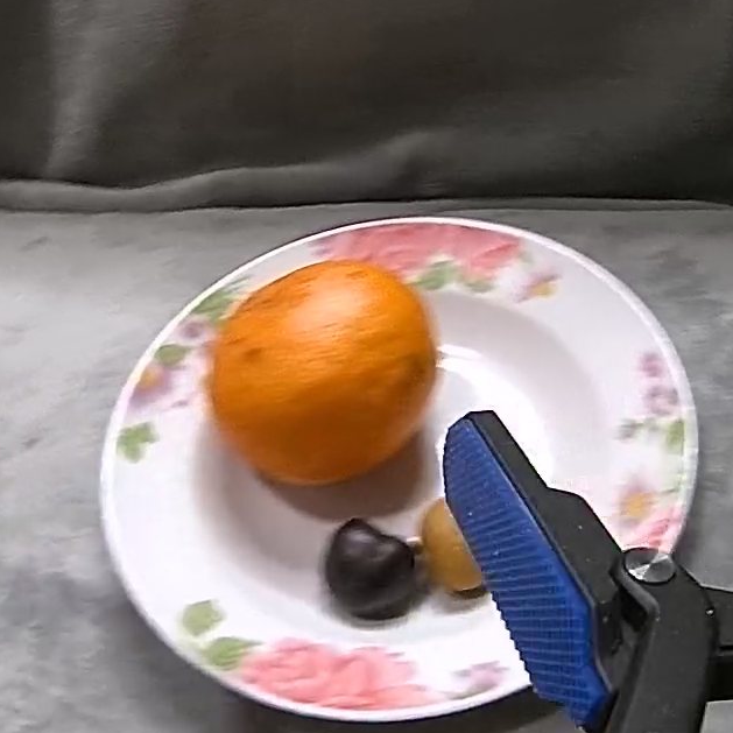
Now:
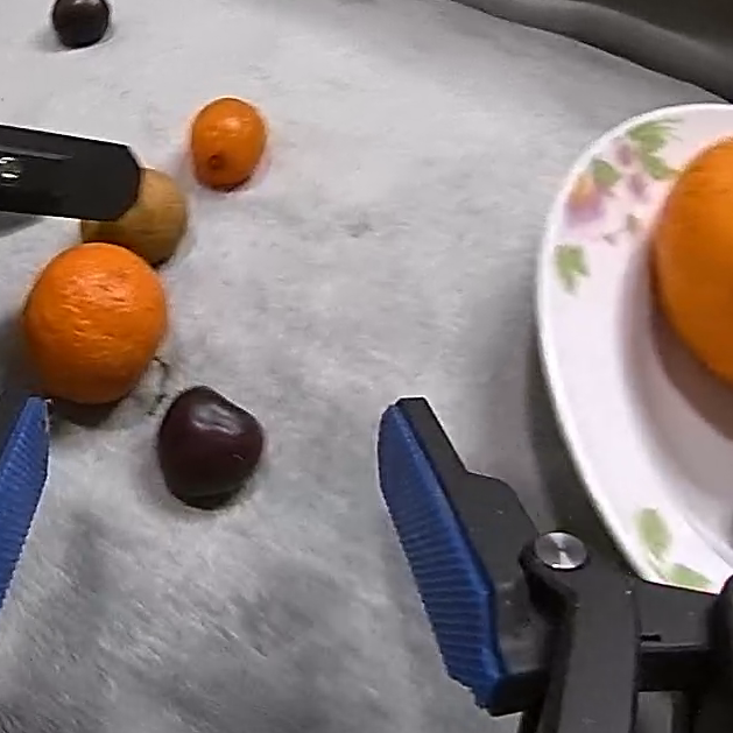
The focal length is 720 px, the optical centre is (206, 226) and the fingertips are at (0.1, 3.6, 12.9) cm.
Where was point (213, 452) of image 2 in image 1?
out of view
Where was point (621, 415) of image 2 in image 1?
[190, 536]
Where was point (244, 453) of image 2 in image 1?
out of view
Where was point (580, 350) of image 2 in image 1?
[143, 500]
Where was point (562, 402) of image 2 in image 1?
[119, 547]
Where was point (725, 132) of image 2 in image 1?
[270, 278]
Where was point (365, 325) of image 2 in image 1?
[37, 514]
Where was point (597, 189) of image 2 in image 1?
[164, 370]
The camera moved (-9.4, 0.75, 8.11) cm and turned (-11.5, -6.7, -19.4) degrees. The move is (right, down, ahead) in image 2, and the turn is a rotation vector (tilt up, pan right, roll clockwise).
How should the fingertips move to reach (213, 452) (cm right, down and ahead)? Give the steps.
In image 1: out of view, so can't triangulate
Depth ≈ 14.3 cm
Right of the camera ≈ 0.2 cm
Down from the camera ≈ 4.7 cm
Offset = (right, down, depth) - fingertips = (0.2, 4.7, 14.3) - (0.1, 3.6, 12.9) = (0.1, 1.1, 1.4) cm
Would closing now pinch that exact spot? maybe
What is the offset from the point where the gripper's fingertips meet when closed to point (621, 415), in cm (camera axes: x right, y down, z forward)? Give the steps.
In image 1: (190, 536)
Lens distortion: too large to triangulate
Depth ≈ 13.3 cm
Right of the camera ≈ 9.0 cm
Down from the camera ≈ 4.1 cm
Offset = (right, down, depth) - fingertips = (9.0, 4.1, 13.3) - (0.1, 3.6, 12.9) = (8.9, 0.5, 0.4) cm
Would closing now pinch that exact spot? no
